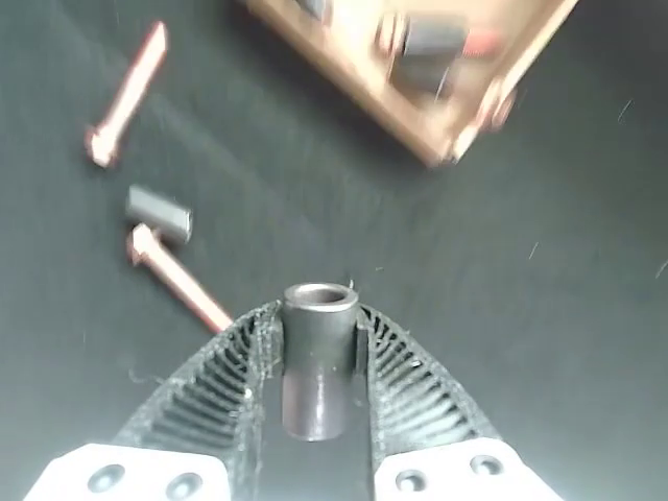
The estimated depth of the dark sleeve located at [318, 382] from the camera is 0.12 meters.
The actual distance between the dark sleeve located at [318, 382] and the surface at [307, 193] is close to 0.17 meters.
Along the camera's viewing axis, the surface at [487, 38] is 0.28 meters out.
